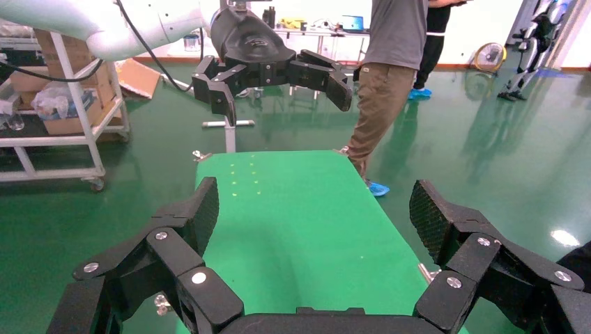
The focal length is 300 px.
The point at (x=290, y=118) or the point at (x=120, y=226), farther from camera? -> The point at (x=290, y=118).
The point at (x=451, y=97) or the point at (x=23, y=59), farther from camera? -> The point at (x=451, y=97).
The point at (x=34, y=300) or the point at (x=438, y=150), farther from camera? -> The point at (x=438, y=150).
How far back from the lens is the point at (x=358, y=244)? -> About 0.84 m.
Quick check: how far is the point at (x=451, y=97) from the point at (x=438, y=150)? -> About 1.41 m.
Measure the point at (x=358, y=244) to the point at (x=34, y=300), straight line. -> About 1.24 m.
